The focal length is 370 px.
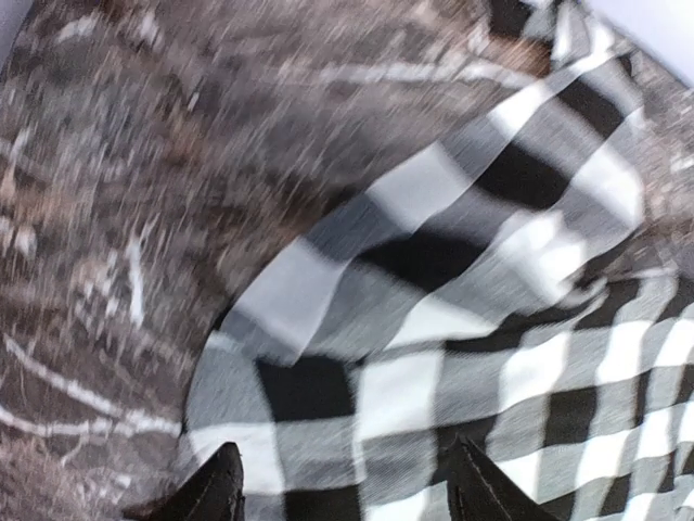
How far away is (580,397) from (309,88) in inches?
9.46

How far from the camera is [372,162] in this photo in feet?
0.564

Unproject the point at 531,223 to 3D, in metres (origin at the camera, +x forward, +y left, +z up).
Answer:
(0.185, -0.107, 0.021)

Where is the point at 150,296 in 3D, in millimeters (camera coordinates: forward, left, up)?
(156, 86, -16)

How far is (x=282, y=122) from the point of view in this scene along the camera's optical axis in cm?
16.6

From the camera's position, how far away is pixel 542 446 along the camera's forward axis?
7.33 inches

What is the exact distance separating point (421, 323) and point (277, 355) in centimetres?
7.0

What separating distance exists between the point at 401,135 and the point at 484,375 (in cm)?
13.0

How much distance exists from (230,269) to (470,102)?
0.151 metres

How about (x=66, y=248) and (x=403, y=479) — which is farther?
(x=403, y=479)

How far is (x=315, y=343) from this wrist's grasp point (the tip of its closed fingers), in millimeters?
77

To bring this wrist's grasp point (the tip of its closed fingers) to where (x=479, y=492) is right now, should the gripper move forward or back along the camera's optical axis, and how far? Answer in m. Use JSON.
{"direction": "back", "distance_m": 0.028}

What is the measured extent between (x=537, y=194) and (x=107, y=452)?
27.1 centimetres

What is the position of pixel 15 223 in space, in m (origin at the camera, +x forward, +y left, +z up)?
(0.144, 0.170, 0.021)

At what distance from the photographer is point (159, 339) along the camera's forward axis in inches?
6.16

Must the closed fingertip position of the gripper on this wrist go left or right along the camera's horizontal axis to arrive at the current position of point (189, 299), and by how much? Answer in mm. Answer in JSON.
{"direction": "left", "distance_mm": 70}

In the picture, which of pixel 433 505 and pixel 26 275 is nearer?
pixel 26 275

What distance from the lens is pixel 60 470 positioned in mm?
145

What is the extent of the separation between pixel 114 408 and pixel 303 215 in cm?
13.4

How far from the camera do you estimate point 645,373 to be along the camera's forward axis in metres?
0.201

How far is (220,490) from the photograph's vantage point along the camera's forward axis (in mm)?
68

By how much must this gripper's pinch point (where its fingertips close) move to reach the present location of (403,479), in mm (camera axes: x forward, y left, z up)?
(80, -33, -61)

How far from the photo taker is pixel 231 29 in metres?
0.162

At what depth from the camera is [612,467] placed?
197mm
